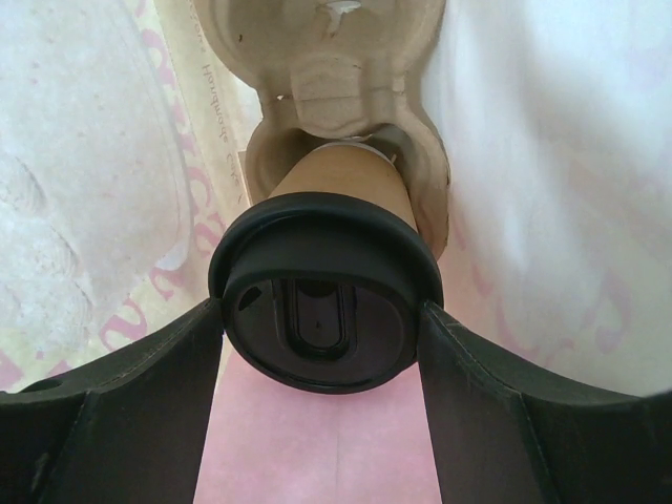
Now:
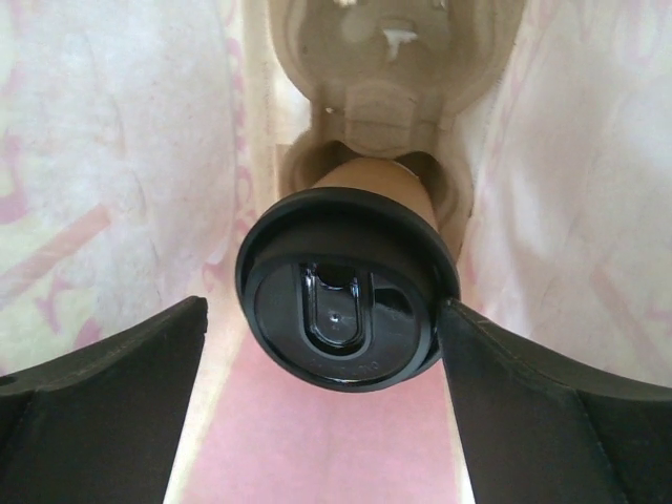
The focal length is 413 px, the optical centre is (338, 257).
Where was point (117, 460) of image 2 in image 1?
on the gripper
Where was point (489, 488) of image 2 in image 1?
on the gripper
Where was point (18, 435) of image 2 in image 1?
on the gripper
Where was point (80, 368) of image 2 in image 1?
on the gripper
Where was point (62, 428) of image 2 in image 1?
on the gripper
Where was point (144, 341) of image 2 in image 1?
on the gripper
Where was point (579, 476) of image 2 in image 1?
on the gripper
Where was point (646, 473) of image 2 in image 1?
on the gripper
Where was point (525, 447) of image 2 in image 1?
on the gripper
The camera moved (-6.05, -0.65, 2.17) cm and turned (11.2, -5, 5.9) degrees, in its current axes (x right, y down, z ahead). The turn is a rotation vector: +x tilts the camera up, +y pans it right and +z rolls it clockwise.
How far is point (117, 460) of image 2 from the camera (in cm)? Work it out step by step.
Same point in image 1: it moves with the camera, so can't triangulate
Estimated depth: about 8.9 cm
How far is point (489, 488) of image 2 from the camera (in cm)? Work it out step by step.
Same point in image 1: it moves with the camera, so can't triangulate
Estimated depth: about 10.1 cm
